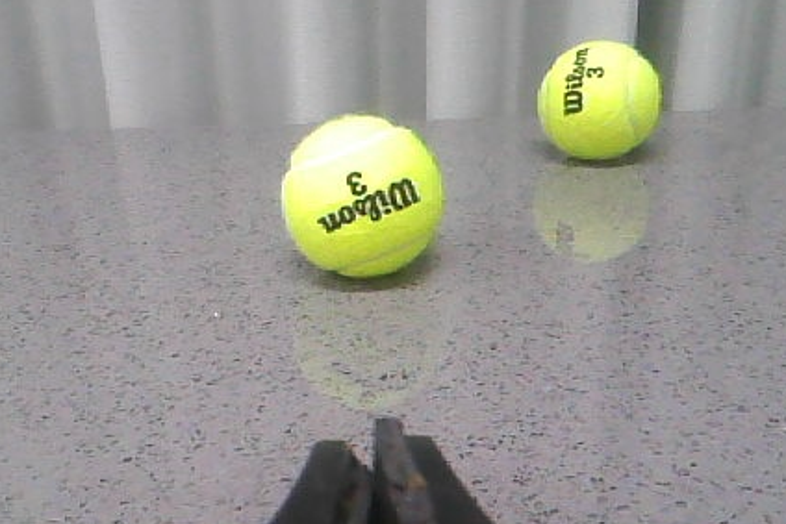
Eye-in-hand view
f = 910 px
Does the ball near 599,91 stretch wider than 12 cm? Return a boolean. False
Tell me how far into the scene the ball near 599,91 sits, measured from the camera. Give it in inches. 20 in.
